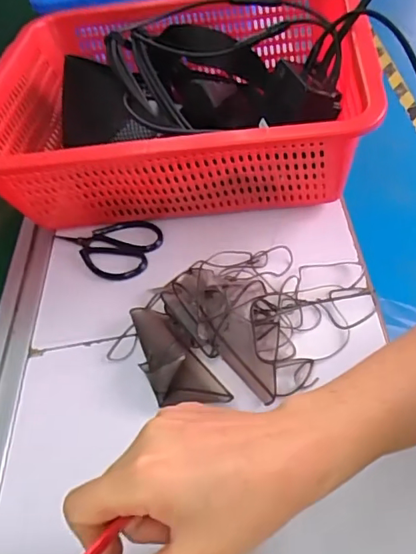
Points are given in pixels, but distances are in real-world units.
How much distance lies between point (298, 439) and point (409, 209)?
4.347 ft

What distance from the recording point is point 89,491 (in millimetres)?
247

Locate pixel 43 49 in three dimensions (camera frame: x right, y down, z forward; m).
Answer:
(-0.190, -0.269, 0.637)

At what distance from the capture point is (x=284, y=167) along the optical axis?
45.3cm

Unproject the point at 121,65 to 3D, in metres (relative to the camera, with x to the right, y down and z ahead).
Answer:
(-0.083, -0.210, 0.526)

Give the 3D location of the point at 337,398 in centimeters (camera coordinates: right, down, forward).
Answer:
(7.1, 6.6, 27.5)

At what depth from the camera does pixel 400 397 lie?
0.276 m

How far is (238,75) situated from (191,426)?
0.485m

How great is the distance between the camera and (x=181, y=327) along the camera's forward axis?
0.442 meters

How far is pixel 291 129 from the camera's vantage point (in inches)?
16.16

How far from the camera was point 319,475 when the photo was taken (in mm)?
250

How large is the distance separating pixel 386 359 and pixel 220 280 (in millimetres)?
182

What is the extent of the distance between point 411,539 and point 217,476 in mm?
172

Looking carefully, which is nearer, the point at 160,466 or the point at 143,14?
the point at 160,466

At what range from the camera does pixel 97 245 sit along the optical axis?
0.541 meters

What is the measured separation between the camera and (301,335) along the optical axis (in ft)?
1.382

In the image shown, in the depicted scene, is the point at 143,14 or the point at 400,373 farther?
the point at 143,14

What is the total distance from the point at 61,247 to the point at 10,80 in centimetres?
19.8

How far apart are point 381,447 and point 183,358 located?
0.187 metres

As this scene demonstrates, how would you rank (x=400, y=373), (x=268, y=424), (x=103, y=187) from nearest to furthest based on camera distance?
1. (x=268, y=424)
2. (x=400, y=373)
3. (x=103, y=187)

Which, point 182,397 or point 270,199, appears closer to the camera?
point 182,397

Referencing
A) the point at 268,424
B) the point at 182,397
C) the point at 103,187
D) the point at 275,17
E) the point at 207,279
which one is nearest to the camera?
the point at 268,424

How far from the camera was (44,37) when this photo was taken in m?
0.637
